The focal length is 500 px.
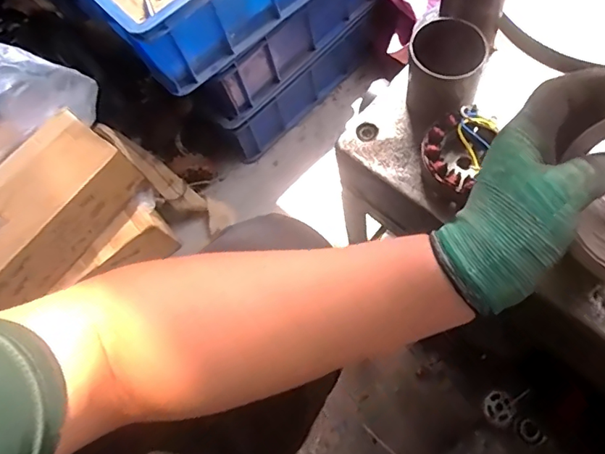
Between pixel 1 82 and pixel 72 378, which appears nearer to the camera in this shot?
pixel 72 378

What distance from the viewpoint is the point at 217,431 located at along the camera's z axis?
0.45 m

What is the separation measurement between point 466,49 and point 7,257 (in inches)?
26.40

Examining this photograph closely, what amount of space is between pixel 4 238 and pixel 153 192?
8.63 inches

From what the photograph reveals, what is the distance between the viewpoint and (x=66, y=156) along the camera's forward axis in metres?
0.75

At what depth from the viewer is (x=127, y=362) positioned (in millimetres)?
347

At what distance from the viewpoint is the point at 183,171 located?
36.33 inches

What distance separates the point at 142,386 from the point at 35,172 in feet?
1.63

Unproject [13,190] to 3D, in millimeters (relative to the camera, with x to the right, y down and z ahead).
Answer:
(-375, -58, 733)

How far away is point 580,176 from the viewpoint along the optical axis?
0.27 m

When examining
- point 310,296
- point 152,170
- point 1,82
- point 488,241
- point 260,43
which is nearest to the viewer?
point 488,241

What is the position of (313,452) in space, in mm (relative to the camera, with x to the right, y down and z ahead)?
(26, 326, 818)

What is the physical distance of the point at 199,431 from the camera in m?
0.45

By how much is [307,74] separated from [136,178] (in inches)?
13.59

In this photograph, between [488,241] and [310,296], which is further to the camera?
[310,296]

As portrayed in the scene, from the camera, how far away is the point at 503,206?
0.914 feet

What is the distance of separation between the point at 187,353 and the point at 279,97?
633 mm

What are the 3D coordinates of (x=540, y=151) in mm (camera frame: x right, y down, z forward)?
(148, -47, 291)

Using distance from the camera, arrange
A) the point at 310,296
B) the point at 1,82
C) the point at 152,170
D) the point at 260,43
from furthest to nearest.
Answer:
the point at 152,170, the point at 260,43, the point at 1,82, the point at 310,296

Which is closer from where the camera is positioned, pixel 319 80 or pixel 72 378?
pixel 72 378

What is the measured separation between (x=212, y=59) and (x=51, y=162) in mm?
260

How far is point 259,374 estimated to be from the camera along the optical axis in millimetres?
356

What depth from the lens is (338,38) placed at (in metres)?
0.92
